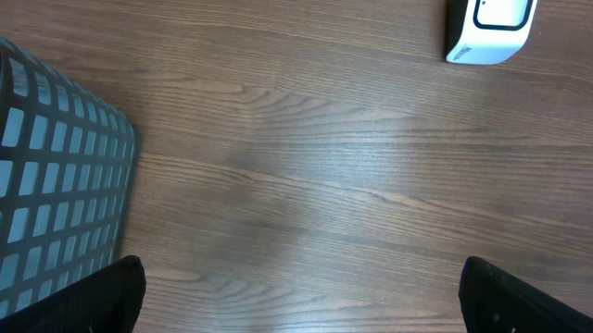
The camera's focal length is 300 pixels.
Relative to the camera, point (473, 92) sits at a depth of 455 millimeters.
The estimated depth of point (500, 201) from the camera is 448 millimeters.
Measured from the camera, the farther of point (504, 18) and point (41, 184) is point (504, 18).
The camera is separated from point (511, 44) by 397 millimeters.
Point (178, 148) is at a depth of 445 millimeters.
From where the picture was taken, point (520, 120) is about 454 millimeters away.
